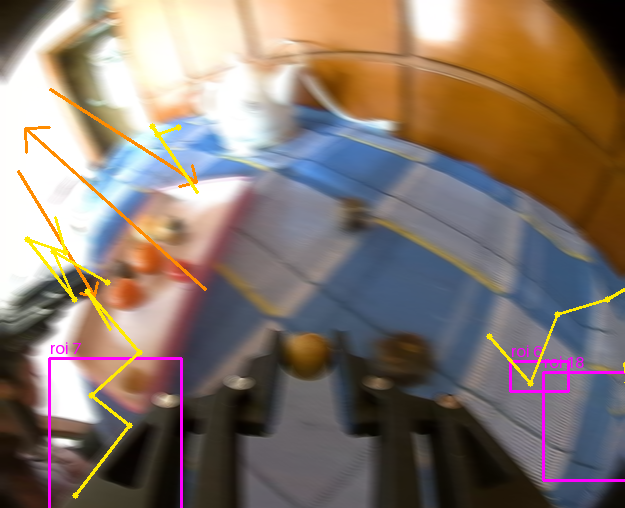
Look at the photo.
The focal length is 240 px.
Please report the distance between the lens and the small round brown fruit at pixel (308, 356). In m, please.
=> Roughly 0.105 meters.
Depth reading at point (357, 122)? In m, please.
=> Roughly 0.417 meters.
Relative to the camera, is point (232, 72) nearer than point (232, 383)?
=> No.
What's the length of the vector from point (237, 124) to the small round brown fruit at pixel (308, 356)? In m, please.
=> Roughly 0.398 meters.
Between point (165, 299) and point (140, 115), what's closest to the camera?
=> Point (165, 299).
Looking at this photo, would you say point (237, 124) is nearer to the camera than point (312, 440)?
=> No.
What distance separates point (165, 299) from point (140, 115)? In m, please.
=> Roughly 3.764 meters.
